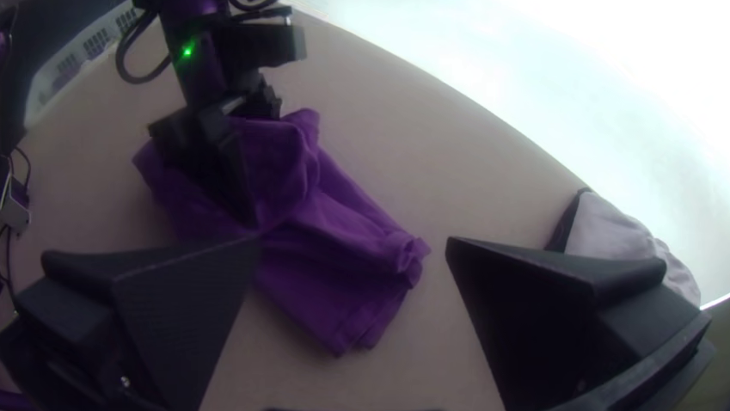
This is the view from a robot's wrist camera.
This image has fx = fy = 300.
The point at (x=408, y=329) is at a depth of 253 mm.
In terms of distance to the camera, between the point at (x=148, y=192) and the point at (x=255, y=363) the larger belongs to the point at (x=148, y=192).
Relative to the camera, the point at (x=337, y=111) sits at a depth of 359 mm.
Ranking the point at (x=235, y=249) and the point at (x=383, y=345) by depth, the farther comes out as the point at (x=383, y=345).
